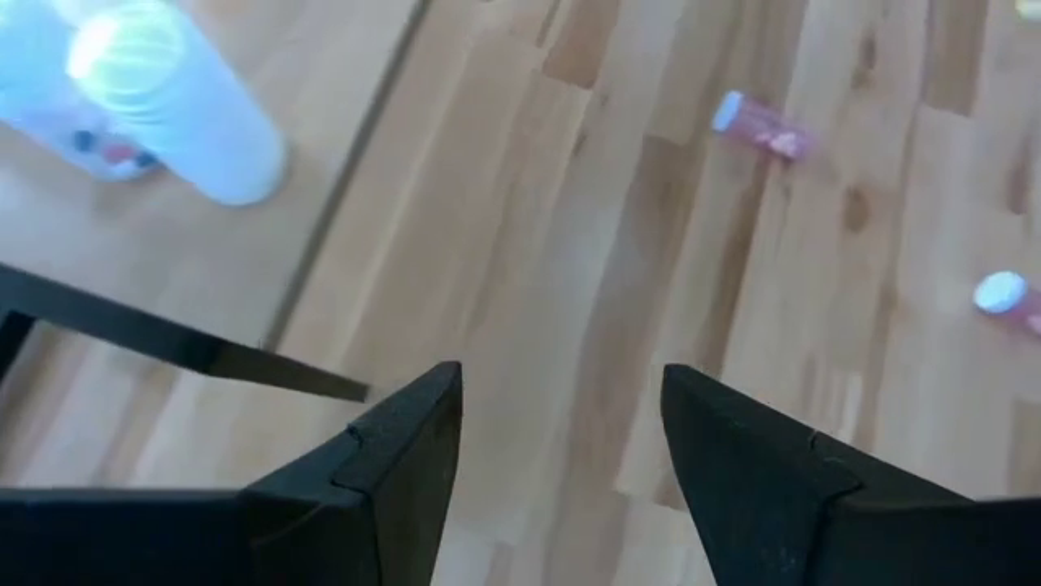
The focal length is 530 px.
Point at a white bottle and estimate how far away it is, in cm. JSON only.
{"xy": [150, 70], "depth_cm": 12.6}
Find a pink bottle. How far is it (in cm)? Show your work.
Location: (745, 121)
Opposite edges: (719, 107), (809, 152)
Span in the image = sqrt((809 - 719)^2 + (152 - 107)^2) = 101 px
Real span ≈ 7.1 cm
Depth = focal length * real span / span in the image = 530 * 7.1 / 101 = 37.3 cm
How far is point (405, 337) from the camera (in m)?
0.326
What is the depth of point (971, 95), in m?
0.380
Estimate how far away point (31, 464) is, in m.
0.300
